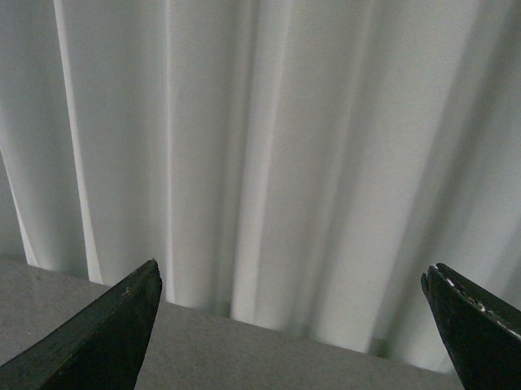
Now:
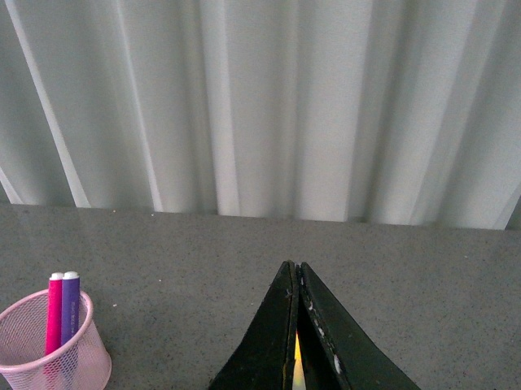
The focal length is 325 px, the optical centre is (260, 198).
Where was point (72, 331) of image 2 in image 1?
out of view
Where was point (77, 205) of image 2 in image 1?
[90, 279]
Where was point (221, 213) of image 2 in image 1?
[233, 317]
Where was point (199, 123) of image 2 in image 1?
[227, 225]
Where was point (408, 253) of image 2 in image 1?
out of view
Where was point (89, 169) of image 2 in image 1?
[109, 250]
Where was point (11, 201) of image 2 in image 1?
[28, 262]
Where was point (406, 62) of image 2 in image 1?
[455, 209]
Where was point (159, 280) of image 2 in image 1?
out of view
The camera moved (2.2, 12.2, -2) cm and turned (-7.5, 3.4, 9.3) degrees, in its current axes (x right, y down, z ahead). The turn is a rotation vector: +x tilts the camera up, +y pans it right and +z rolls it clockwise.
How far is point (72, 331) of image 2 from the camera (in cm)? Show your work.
Match in image 1: out of view, so can't triangulate
Depth by eye ≈ 30.6 cm
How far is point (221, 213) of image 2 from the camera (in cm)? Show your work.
Match in image 1: (233, 317)
Lens distortion: small
Without the rotation = (233, 317) rotated by (7.5, -3.4, -9.3) degrees = (231, 276)
Shift in y = 276 - 213 = 63 px
Pixels from centre = 276 - 198 = 78 px
Depth = (focal length · move down - pixels from centre · move ahead) / shift = (325 · 12.2 - 78 · (-2)) / 63 = (3965 - (-156)) / 63 = 4121 / 63 = 65.4 cm
